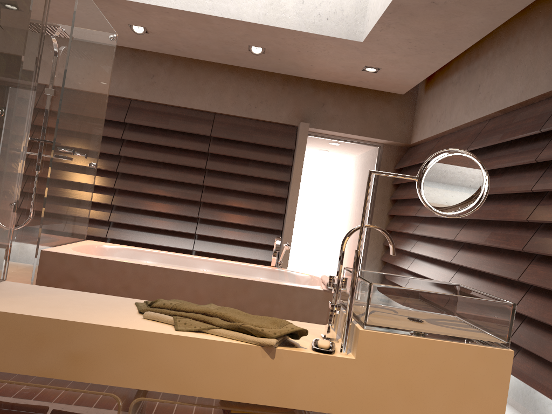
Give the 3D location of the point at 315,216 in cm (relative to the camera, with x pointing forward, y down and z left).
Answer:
(591, 12, -48)

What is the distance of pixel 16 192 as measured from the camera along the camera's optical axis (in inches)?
59.8

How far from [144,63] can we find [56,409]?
4789 mm

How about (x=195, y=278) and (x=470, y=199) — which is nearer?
(x=470, y=199)

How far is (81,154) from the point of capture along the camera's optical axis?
11.5 ft

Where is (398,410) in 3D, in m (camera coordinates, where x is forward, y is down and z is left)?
(1.26, 0.54, -0.32)

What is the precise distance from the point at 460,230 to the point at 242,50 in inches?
106

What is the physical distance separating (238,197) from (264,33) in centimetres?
198

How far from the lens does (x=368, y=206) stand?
19.5 ft

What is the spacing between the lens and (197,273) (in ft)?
10.1

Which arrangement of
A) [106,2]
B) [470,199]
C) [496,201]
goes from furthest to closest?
[106,2]
[496,201]
[470,199]

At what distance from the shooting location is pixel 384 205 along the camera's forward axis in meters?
5.93

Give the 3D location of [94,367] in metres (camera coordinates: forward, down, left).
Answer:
(1.21, 0.41, 0.46)

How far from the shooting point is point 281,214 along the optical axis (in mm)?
5616

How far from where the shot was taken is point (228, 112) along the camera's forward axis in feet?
18.2

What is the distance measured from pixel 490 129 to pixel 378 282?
273 centimetres

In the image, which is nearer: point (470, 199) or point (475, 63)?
point (470, 199)

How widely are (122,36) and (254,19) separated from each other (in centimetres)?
166

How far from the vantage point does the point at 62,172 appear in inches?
126

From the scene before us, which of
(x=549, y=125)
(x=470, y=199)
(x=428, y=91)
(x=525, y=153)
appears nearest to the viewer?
(x=470, y=199)

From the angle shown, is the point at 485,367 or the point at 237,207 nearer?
the point at 485,367

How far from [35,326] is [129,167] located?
443cm

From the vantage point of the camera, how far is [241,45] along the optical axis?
4.60 metres
